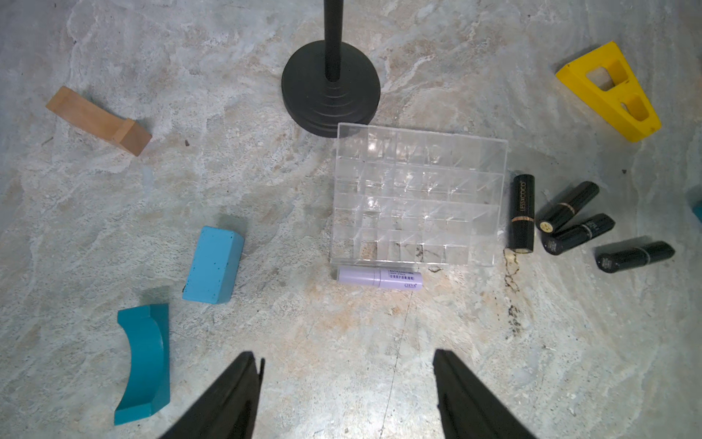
Question: How far into the scene is the spot at pixel <549, 213>, counting from the camera? (Unit: centimetres) No need to be exact. Digits only.
Answer: 27

Question: distance from camera to the spot at pixel <376, 254>? (Unit: centimetres) No need to be exact. Digits only.
Answer: 25

Question: Distance from the spot at pixel <203, 284> to the spot at pixel <411, 389>? (Unit: centimetres) No need to be exact. Digits only.
Answer: 20

